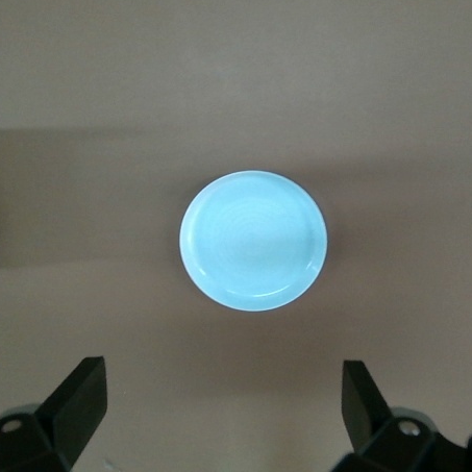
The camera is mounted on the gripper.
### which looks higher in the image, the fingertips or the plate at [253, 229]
the plate at [253, 229]

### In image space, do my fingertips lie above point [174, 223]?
no

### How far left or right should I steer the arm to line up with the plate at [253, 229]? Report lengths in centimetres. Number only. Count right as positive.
1.3

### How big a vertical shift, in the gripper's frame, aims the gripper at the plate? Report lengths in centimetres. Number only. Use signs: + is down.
-0.9

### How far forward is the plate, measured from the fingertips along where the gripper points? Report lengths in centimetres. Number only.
36.8

